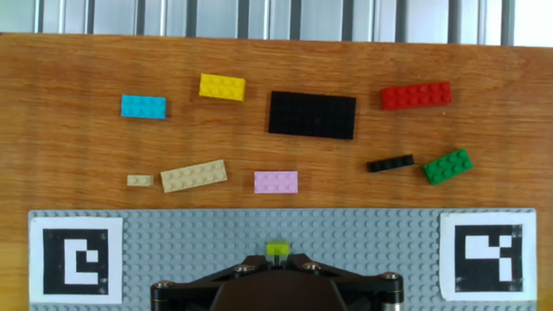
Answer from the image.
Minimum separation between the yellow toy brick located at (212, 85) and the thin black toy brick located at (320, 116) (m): 0.020 meters
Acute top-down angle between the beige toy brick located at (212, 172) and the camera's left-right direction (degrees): 12°
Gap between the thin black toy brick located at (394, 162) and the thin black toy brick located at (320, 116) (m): 0.022 meters
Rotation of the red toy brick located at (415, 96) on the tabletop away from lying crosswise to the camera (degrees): 6°
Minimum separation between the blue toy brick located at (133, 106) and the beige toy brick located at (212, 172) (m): 0.039 meters
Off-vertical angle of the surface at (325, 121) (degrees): 89°
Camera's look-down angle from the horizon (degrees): 88°
